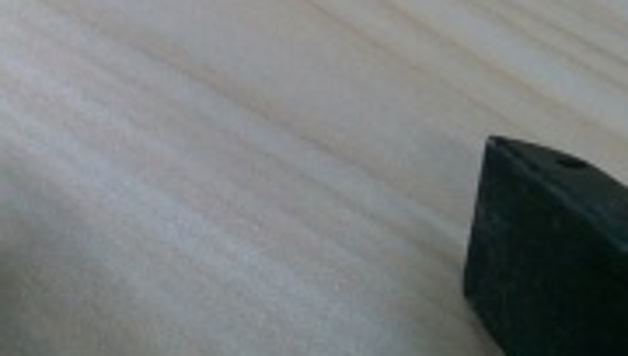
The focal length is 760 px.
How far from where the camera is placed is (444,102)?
12.9 centimetres

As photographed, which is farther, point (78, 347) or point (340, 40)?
point (340, 40)

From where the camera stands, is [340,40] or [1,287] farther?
[340,40]

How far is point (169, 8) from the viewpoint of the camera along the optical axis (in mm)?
127

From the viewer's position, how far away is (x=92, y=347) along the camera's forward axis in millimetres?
101

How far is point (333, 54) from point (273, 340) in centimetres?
4.9

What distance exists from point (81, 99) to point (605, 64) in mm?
87

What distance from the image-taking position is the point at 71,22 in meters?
0.122

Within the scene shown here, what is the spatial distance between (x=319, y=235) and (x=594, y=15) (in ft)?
0.217

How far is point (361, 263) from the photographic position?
114 mm

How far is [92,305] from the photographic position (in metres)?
0.103

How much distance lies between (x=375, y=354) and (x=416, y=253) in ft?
0.054

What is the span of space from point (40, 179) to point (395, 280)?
0.054 meters

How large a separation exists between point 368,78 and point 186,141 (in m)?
0.032

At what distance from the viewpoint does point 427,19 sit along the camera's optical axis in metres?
0.136

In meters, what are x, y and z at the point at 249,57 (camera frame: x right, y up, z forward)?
(-0.011, 0.020, 0.126)

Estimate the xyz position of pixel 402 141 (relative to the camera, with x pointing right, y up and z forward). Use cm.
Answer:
(1.3, 0.6, 12.4)

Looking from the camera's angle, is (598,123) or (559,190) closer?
(559,190)

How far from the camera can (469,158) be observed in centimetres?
12.6

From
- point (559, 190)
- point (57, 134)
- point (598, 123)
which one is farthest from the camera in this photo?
point (598, 123)

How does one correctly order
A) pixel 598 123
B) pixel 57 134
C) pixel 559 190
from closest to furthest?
pixel 559 190
pixel 57 134
pixel 598 123

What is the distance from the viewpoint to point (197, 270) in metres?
0.108

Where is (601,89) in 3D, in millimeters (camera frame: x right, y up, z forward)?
(46, 15, 136)
